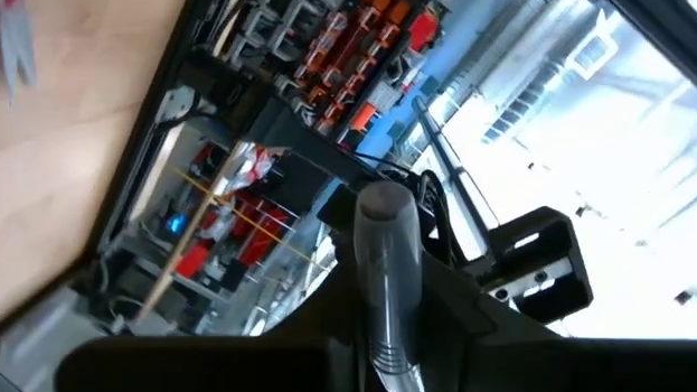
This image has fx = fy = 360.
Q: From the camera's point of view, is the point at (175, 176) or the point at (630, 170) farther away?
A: Farther: the point at (175, 176)
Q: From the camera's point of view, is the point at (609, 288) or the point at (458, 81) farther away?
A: Farther: the point at (458, 81)
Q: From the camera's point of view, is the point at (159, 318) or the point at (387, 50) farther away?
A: Farther: the point at (159, 318)
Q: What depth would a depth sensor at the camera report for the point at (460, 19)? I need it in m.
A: The camera is 4.44m from the point at (460, 19).
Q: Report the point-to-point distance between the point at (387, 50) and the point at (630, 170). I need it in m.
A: ~2.06m
